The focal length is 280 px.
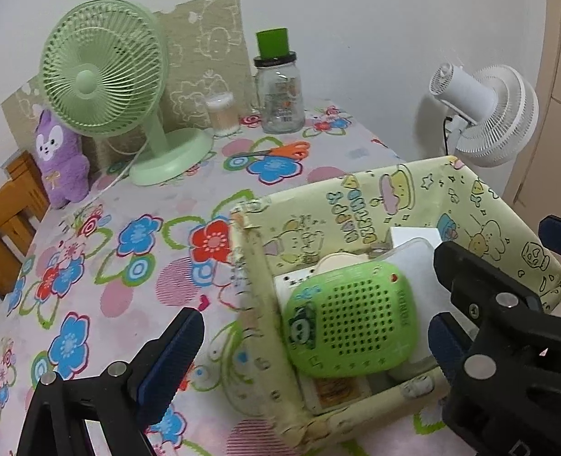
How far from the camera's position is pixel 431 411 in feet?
0.502

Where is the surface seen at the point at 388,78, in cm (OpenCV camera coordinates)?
(26.0, -38.0, 59.6)

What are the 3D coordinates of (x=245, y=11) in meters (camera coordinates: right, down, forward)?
(-0.084, -0.426, 0.432)

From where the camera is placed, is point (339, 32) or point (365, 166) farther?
point (339, 32)

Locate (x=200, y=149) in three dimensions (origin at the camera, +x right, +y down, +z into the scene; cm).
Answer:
(-14.4, -13.9, 47.3)

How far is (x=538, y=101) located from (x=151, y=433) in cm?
133.6

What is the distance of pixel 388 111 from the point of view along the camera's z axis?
66.2 cm

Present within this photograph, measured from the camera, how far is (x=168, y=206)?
1.267ft

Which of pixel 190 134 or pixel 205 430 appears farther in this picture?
pixel 190 134

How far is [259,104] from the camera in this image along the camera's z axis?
1.503 ft

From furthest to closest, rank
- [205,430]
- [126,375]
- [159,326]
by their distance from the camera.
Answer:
1. [159,326]
2. [205,430]
3. [126,375]

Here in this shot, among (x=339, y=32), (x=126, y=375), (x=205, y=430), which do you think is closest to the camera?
(x=126, y=375)

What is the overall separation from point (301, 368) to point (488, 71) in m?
0.788

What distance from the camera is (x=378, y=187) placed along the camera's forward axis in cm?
20.7

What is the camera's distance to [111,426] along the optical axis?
48 millimetres

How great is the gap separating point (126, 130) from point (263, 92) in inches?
9.17

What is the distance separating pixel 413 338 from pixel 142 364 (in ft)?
0.456

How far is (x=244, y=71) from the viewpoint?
519 millimetres

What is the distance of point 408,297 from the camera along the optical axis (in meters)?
0.153

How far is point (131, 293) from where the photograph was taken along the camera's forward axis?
284 mm

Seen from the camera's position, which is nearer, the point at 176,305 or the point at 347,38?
the point at 176,305

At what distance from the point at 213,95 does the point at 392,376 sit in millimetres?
538

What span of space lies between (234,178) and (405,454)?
0.386 m
